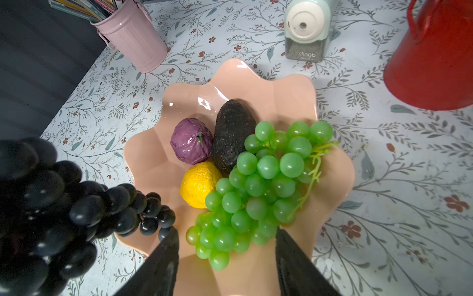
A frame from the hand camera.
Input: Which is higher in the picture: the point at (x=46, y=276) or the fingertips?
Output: The fingertips.
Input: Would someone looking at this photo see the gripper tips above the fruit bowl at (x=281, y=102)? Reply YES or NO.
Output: NO.
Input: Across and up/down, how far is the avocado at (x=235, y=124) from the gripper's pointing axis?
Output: Right 1.1 centimetres / up 2.1 centimetres.
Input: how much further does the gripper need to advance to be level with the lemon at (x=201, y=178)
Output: 8.7 centimetres.
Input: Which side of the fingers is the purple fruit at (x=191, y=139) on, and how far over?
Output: Left 4.1 centimetres.
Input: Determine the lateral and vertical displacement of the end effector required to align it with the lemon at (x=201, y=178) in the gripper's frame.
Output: Left 2.8 centimetres / down 2.7 centimetres.
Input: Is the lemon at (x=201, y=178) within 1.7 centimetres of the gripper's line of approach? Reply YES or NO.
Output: NO.
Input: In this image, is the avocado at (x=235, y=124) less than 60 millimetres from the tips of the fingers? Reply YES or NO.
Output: NO.
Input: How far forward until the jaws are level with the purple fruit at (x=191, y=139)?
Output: 11.8 centimetres.
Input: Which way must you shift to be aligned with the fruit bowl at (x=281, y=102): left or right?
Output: Right.
